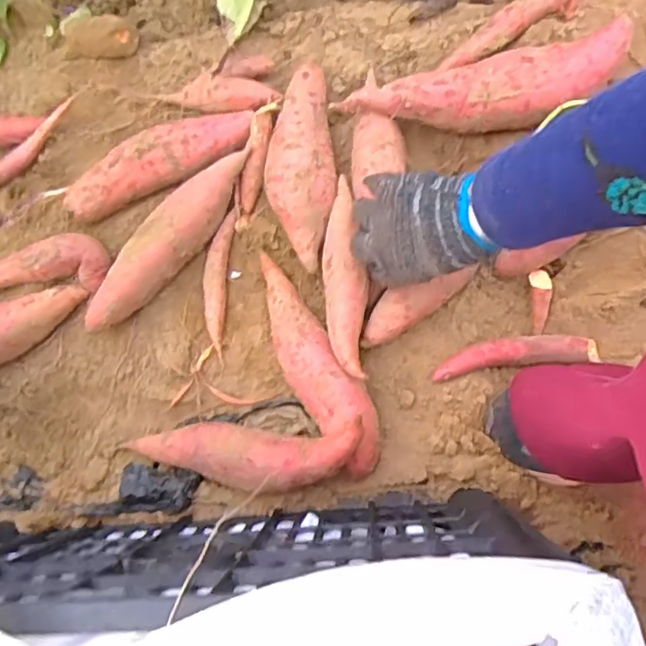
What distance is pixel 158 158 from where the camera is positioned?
615 millimetres

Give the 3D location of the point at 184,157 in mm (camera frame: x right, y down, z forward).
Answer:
(-144, -173, 620)

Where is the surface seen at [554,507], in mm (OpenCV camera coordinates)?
(217, 172, 555)

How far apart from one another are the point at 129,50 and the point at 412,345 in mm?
464

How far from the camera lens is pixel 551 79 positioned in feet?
1.949

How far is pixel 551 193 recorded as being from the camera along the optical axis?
38.0cm

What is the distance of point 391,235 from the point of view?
0.502m

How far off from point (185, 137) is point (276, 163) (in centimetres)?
10.0

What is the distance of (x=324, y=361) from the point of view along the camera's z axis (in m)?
0.553

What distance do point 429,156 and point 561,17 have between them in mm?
218

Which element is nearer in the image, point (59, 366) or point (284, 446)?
point (284, 446)

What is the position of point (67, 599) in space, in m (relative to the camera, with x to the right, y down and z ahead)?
(-0.125, 0.135, 0.291)

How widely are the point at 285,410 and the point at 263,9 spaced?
1.538 ft

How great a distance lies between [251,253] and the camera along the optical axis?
627mm

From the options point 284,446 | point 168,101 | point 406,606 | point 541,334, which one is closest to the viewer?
point 406,606

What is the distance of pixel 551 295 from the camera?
602 millimetres

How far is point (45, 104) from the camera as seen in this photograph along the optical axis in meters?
0.671

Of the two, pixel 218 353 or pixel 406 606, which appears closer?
pixel 406 606

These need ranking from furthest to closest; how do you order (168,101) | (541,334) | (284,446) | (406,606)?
1. (168,101)
2. (541,334)
3. (284,446)
4. (406,606)

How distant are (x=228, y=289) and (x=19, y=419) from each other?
10.39 inches

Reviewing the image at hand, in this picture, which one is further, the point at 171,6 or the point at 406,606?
the point at 171,6

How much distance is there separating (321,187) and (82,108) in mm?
298

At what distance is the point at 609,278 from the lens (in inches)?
23.84
